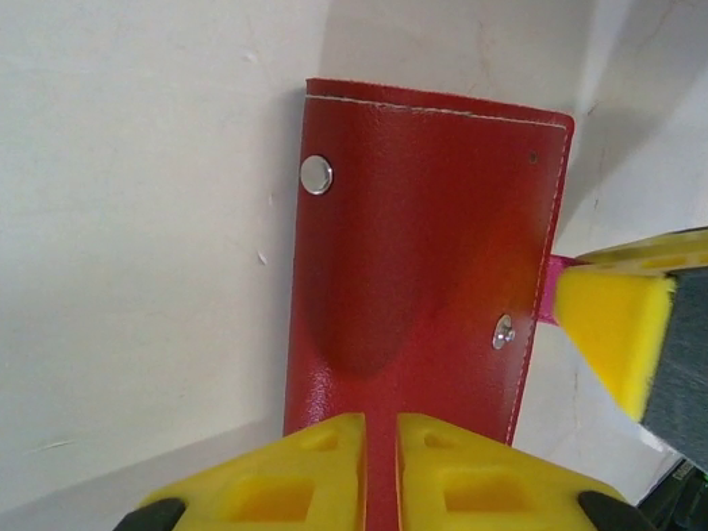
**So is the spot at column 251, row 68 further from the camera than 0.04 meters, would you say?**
Yes.

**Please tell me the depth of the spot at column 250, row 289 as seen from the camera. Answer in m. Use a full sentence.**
Measured from the camera, the spot at column 250, row 289 is 0.102 meters away.

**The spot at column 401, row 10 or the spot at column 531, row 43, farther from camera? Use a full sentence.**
Between the spot at column 401, row 10 and the spot at column 531, row 43, the one lying at greater depth is the spot at column 531, row 43.

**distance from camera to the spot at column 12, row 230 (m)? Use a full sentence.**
The photo places the spot at column 12, row 230 at a depth of 0.075 meters.

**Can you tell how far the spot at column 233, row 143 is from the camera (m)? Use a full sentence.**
By my estimate, the spot at column 233, row 143 is 0.091 meters from the camera.

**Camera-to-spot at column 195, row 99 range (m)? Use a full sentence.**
Relative to the camera, the spot at column 195, row 99 sits at a depth of 0.085 meters.

